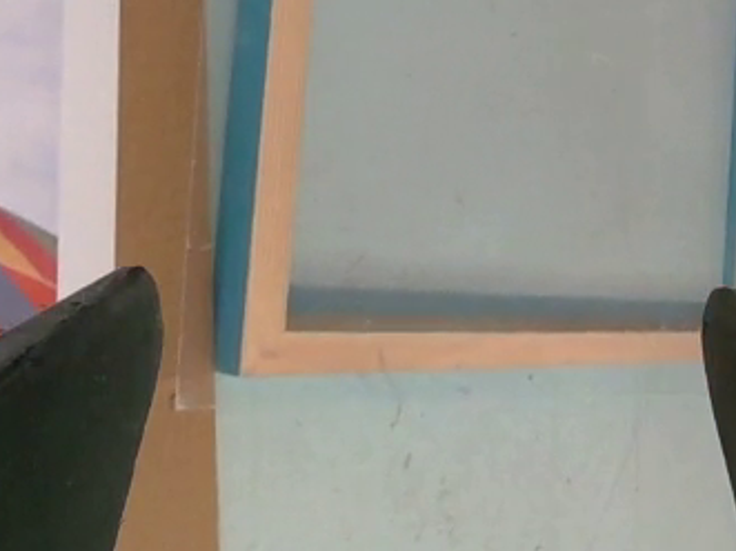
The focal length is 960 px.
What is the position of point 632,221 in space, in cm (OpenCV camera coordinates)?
(12.8, -2.6, 45.3)

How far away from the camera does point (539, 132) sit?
40.5 cm

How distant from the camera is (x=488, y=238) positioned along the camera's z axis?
38.9 centimetres

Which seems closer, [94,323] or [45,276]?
[94,323]

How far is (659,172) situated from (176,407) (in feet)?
0.906

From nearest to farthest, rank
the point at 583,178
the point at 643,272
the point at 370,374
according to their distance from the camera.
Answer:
the point at 370,374 < the point at 583,178 < the point at 643,272

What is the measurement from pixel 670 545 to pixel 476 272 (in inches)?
8.17

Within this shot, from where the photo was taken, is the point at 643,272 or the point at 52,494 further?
the point at 643,272

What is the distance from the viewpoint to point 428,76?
361 mm

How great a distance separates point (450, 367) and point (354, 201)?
7.0 centimetres

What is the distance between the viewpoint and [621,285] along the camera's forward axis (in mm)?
449

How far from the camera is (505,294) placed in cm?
39.7

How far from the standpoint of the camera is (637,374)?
0.464 m

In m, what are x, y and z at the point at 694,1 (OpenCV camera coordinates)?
(0.170, -0.143, 0.476)

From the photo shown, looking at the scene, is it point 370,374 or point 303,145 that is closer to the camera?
point 303,145

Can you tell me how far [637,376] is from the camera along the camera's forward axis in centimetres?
46.4

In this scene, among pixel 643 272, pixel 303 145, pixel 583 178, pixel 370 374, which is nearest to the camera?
pixel 303 145

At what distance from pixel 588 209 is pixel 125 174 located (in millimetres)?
225

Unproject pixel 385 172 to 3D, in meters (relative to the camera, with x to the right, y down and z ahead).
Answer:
(0.007, -0.039, 0.352)

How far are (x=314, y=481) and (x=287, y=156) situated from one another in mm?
116

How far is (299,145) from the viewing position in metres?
0.326

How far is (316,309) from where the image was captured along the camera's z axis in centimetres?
33.5

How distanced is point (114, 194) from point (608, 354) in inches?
9.08
